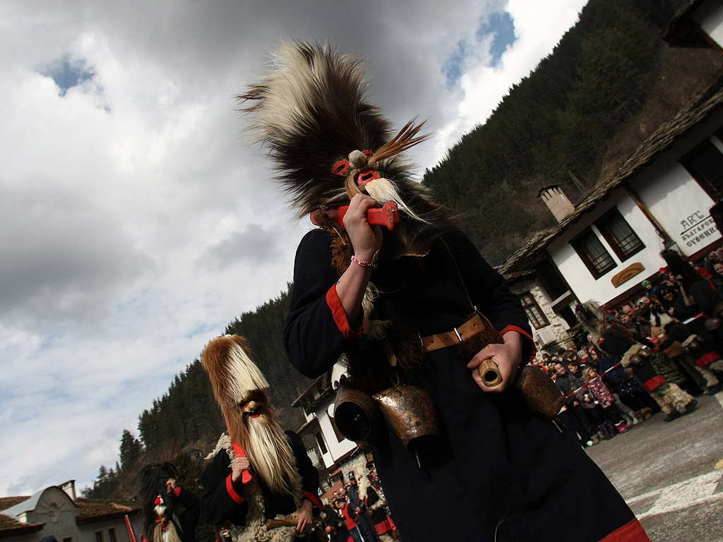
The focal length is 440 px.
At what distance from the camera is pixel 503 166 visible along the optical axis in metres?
70.9

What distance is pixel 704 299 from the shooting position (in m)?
7.48

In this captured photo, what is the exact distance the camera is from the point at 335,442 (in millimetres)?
32500

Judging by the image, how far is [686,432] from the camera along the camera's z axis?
5.55 metres

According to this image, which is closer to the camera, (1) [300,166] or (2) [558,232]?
(1) [300,166]

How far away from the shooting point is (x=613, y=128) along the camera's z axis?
58875 millimetres

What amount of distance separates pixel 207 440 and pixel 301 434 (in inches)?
1833

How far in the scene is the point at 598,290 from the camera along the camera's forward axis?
18969 millimetres

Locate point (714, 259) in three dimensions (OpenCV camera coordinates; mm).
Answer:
(7351, -242, 9102)

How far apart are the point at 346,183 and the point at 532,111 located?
78.2 m

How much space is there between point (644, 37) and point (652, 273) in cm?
5954

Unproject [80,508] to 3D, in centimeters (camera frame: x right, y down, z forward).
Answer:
(-1843, 1560, 2873)

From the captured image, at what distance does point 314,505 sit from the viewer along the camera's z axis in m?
3.53

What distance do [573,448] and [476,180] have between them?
7540cm

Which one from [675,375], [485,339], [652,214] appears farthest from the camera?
[652,214]

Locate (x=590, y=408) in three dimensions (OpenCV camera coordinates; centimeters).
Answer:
(527, 317, 1005)

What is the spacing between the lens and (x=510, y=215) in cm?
6359

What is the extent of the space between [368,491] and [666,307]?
8.22 m

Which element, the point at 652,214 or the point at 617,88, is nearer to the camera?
the point at 652,214

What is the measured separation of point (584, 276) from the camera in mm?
19469

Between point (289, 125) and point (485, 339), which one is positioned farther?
point (289, 125)

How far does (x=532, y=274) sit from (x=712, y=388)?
17808 mm

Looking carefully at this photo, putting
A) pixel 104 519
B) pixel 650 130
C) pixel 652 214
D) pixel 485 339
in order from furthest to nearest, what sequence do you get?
pixel 650 130
pixel 104 519
pixel 652 214
pixel 485 339
